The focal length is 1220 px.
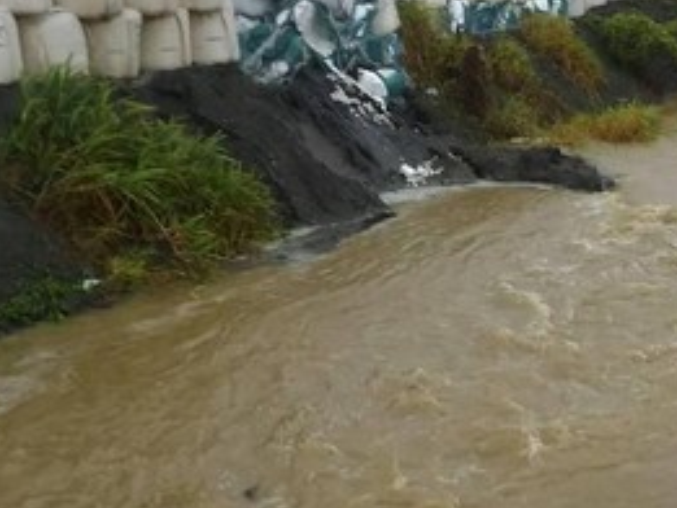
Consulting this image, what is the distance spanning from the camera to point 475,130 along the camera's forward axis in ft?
37.8

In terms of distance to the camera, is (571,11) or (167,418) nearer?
(167,418)

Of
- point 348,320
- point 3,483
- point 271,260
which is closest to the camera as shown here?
point 3,483

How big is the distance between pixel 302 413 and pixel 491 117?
671 cm

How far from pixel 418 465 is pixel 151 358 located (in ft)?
6.76

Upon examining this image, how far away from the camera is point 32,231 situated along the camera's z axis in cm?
741

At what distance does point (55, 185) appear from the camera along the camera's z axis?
299 inches

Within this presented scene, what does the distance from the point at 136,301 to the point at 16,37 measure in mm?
2003

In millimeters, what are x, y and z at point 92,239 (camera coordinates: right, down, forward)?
(-1458, -89, 7573)

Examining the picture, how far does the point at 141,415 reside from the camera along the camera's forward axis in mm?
5598

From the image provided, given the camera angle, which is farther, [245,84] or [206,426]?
[245,84]

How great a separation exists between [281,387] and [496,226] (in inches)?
126

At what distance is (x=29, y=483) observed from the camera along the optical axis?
4.98 meters

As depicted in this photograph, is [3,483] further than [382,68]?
No

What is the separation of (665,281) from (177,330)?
2759mm

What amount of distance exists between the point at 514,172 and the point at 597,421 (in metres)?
5.25

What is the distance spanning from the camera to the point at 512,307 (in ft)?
22.1

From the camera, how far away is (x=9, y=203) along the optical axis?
7542mm

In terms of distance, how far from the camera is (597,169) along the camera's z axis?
10.1 m

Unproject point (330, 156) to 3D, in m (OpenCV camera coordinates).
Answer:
(-0.05, -0.75, 9.46)

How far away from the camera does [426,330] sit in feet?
21.2

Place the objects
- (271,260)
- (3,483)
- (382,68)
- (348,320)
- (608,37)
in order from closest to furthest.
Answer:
(3,483)
(348,320)
(271,260)
(382,68)
(608,37)

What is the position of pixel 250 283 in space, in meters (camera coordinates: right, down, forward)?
(-0.52, 0.18, 7.52)
